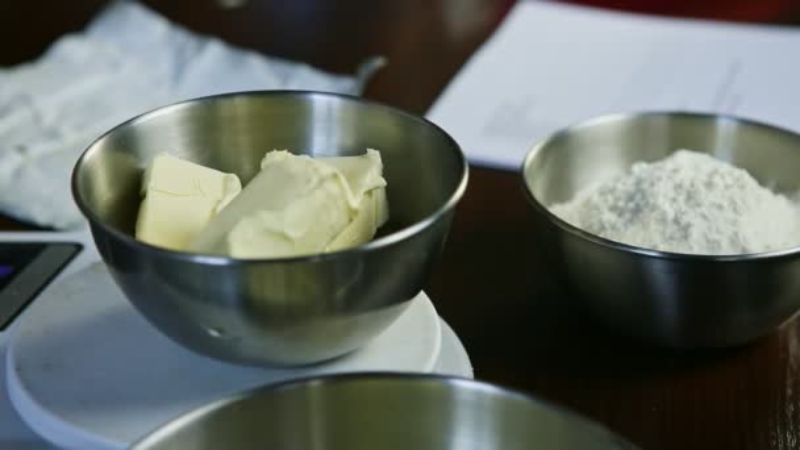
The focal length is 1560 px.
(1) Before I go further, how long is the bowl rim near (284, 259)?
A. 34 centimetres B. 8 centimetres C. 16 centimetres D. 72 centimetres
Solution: C
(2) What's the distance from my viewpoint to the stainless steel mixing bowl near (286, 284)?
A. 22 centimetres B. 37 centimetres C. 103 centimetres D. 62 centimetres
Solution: D
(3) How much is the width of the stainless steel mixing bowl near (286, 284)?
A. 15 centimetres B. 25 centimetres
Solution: A
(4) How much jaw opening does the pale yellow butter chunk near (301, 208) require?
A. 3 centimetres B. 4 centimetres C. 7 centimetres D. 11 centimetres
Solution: B
